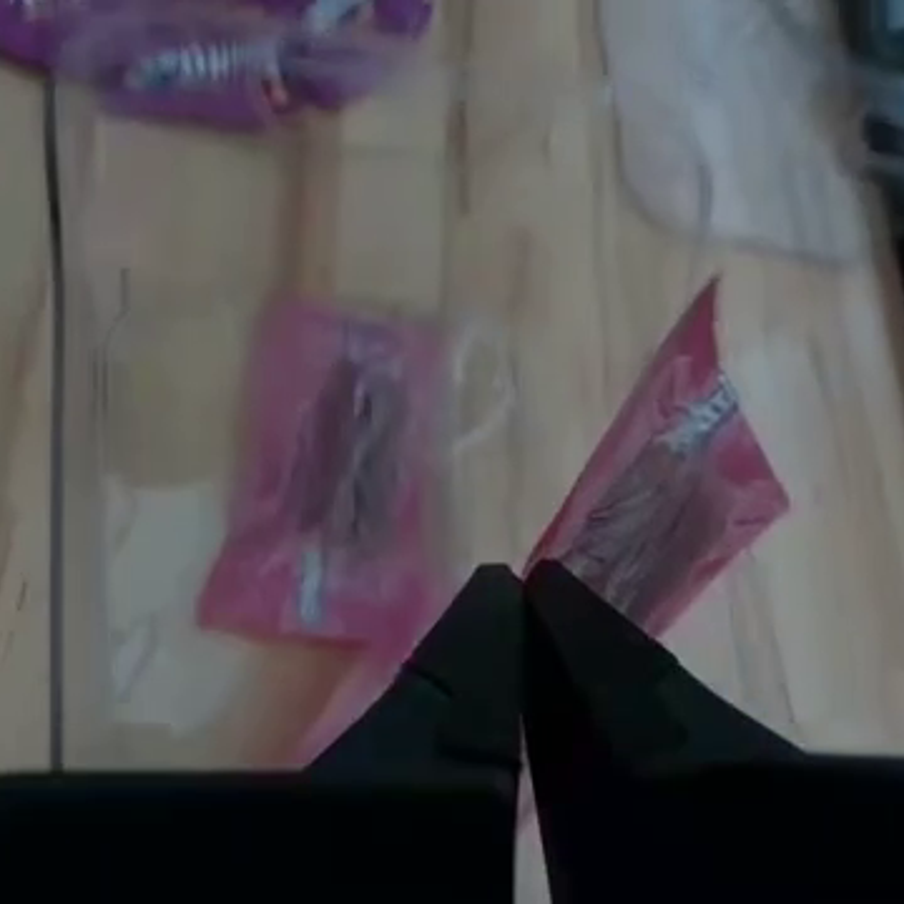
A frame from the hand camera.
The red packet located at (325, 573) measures 64 mm across.
